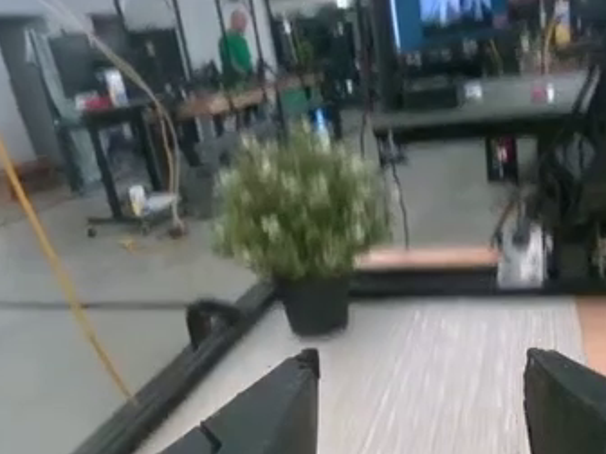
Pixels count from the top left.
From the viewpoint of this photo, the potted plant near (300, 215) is 55 cm away.
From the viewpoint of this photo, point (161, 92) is 481 cm away.
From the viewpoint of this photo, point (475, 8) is 124 cm away.
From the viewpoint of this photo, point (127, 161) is 481 cm away.
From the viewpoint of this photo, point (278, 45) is 538 cm away.
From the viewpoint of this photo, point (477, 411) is 45 cm away.
